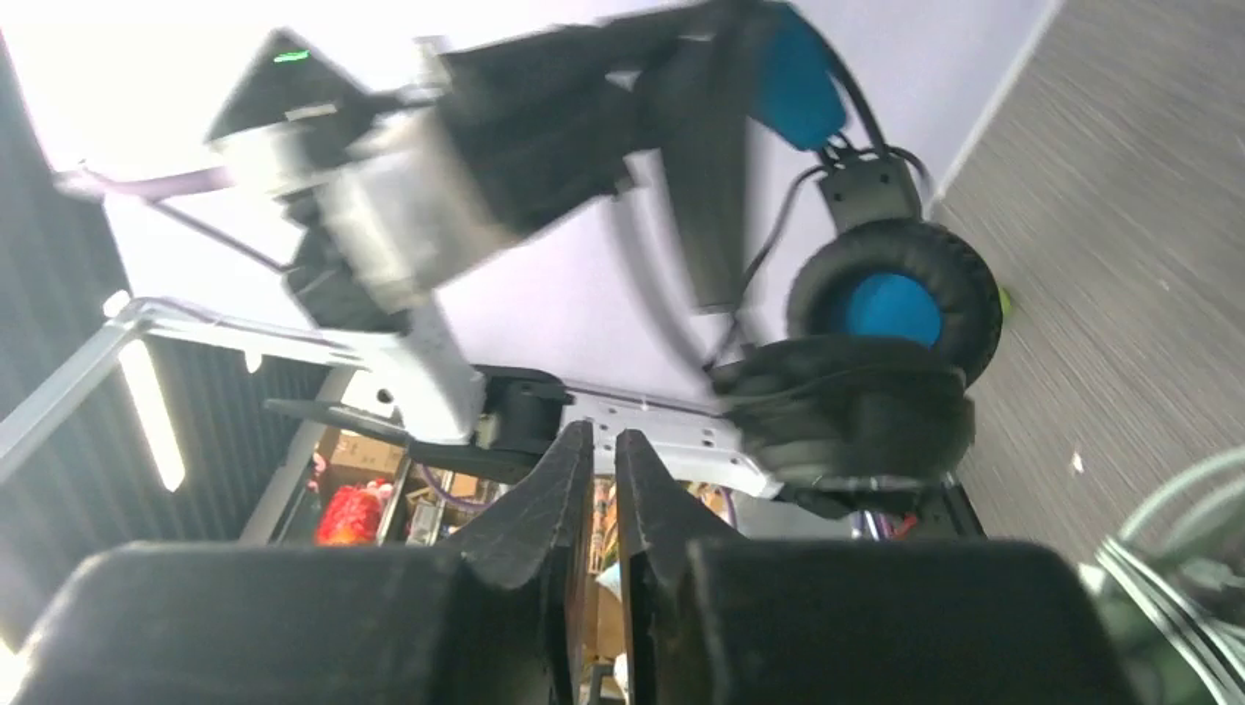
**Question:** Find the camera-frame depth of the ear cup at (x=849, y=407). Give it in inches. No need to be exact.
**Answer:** 8 inches

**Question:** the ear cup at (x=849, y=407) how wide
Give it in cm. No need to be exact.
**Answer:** 5 centimetres

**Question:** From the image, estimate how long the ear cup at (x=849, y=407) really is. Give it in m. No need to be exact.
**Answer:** 0.08 metres

